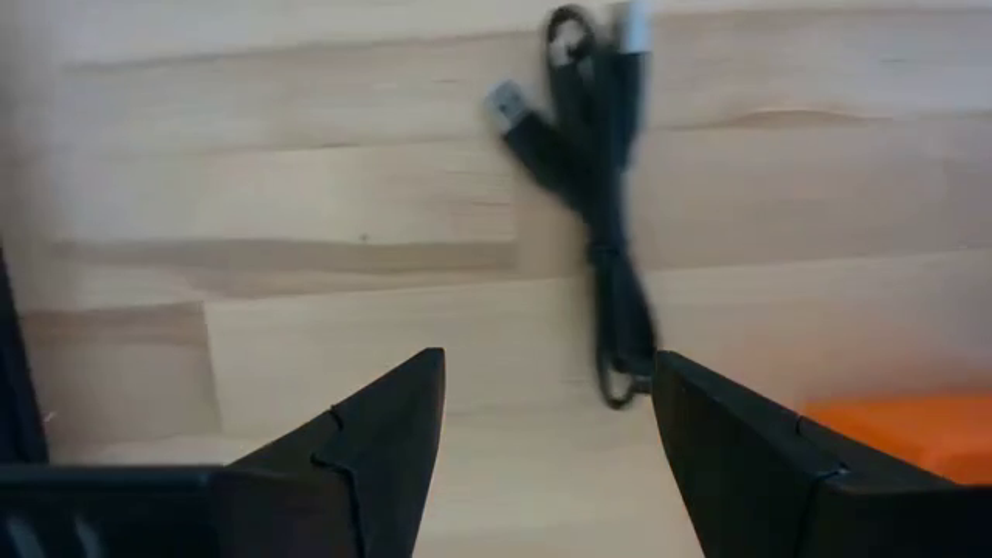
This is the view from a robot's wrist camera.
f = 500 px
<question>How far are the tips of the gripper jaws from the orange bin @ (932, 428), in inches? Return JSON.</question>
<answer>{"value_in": 6}</answer>
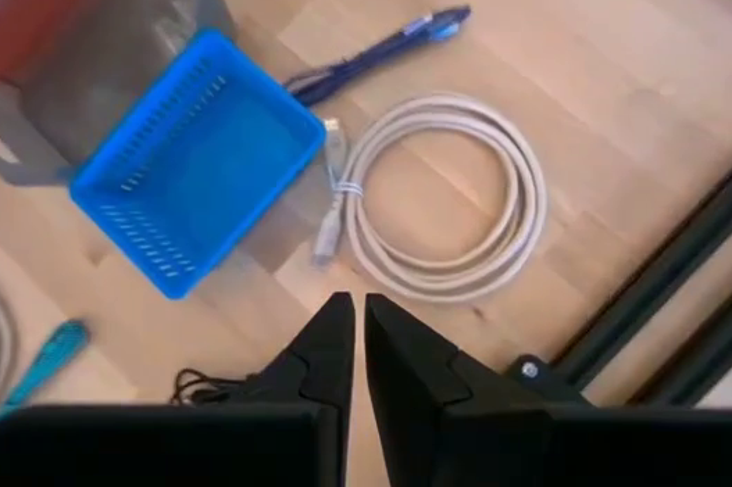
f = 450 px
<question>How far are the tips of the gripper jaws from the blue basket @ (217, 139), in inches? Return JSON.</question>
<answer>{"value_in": 11}</answer>
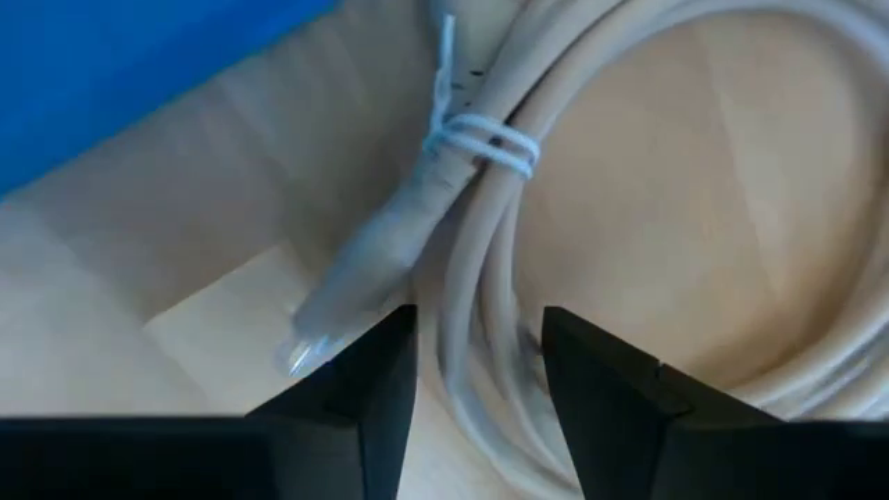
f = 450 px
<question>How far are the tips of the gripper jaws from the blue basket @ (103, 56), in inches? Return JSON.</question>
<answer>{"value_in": 4}</answer>
